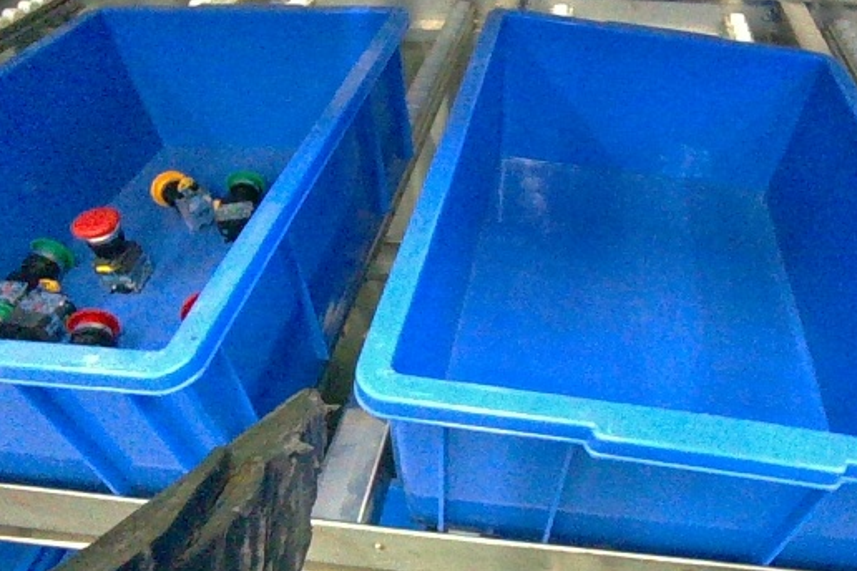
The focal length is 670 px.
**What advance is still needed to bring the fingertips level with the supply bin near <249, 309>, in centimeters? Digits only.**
24.7

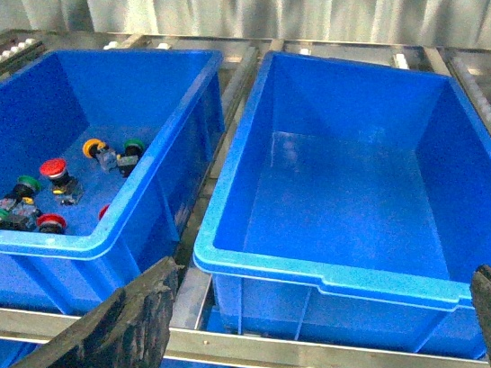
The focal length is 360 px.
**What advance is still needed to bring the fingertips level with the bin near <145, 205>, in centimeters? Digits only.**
26.8

